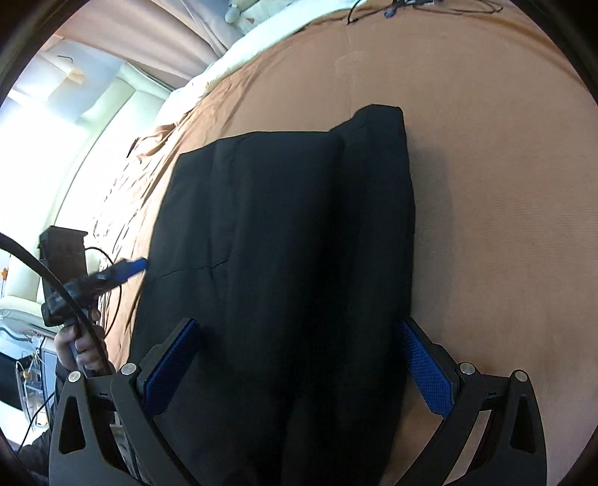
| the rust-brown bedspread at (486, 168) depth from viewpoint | 0.100 metres |
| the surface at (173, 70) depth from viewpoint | 1.113 metres |
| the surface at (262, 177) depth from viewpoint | 0.124 metres |
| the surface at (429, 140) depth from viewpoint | 0.130 metres |
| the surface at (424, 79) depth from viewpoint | 0.146 metres |
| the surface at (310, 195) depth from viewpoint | 0.114 metres |
